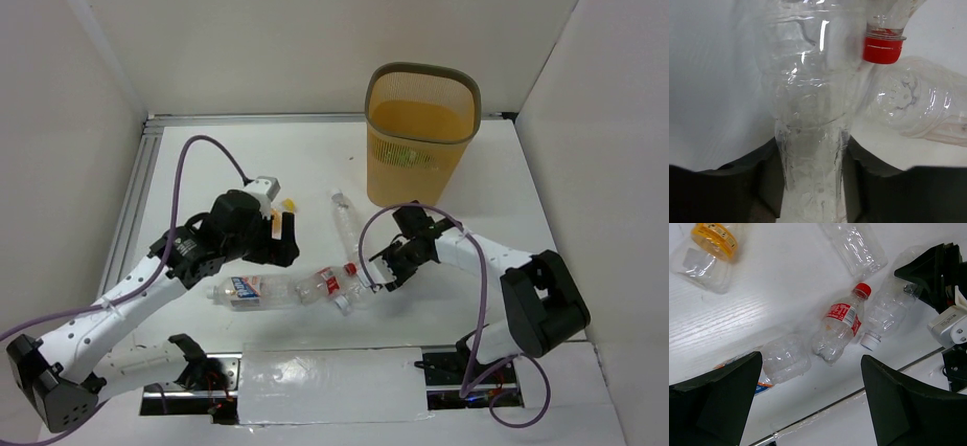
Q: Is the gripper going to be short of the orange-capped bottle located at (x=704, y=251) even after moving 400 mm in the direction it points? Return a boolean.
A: False
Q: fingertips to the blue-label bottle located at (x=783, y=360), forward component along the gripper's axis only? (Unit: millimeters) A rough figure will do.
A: 63
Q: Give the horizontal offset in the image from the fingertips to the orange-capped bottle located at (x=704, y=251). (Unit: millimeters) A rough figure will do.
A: left 173
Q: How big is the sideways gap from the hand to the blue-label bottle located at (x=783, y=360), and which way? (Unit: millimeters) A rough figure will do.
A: left 46
